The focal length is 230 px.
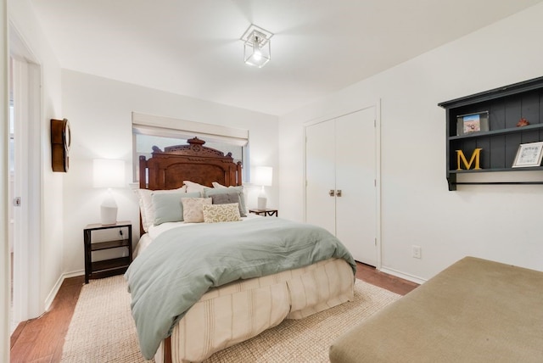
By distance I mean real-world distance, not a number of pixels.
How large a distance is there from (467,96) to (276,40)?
1.75 meters

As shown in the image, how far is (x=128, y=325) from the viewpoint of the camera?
1718 millimetres

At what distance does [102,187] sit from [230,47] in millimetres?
2159

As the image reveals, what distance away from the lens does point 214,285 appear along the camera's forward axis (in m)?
1.34

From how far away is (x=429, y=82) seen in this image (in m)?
2.37

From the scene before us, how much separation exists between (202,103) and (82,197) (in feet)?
6.68

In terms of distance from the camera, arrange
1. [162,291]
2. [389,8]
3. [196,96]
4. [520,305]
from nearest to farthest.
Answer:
[520,305]
[162,291]
[389,8]
[196,96]

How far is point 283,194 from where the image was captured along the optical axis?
436 cm

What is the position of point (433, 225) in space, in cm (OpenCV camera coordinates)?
(166, 45, 235)

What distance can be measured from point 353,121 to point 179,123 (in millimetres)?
2503

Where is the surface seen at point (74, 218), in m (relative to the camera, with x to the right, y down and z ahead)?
(-2.32, 0.43, 2.68)

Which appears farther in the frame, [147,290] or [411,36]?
[411,36]

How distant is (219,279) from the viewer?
1358 mm

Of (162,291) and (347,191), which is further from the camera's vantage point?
(347,191)

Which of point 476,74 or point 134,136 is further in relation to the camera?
point 134,136

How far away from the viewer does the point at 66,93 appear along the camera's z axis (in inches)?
105

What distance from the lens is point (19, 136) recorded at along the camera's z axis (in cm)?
180

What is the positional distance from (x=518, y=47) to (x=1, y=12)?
11.5 ft

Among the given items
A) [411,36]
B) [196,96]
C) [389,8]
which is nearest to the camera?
[389,8]

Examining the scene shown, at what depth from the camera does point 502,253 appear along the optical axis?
192cm

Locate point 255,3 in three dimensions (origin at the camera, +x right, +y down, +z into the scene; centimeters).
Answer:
(-12, -133, 171)

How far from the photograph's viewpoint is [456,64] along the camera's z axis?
219 centimetres

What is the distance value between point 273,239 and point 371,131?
202cm
